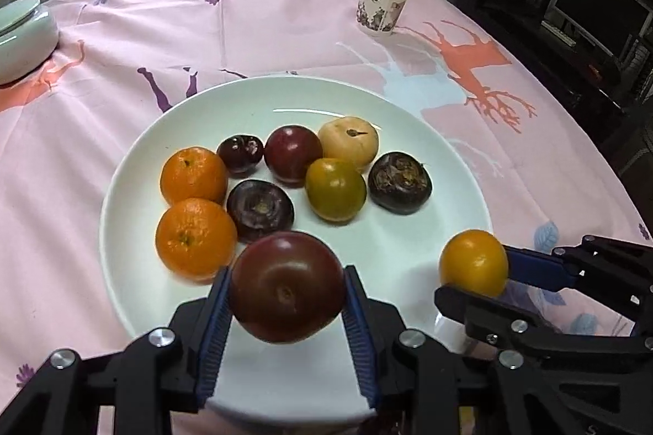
Which statement about distance from the camera is false: the dark red tomato near (287, 286) is nearer or the green-yellow tomato near (335, 189) is nearer?
The green-yellow tomato is nearer

Cutting the print down the middle and keeping only the left piece, would you still have most of the white plate near (446, 147)?
No

If the robot shifts sideways to the camera's left, does it go toward or away from the white plate near (446, 147)?
Away from

If a robot that mixes up left and right were told to grab the one on the left in this view, which of the green-yellow tomato near (335, 189) or the lidded white jar would it grab?
The green-yellow tomato

Would 'it's to the left of the lidded white jar' be a correct hint for locating the green-yellow tomato near (335, 189) in this photo?
No

Would the paper cup need a longer hook than the dark red tomato near (287, 286) to pull it in to the camera?
Yes

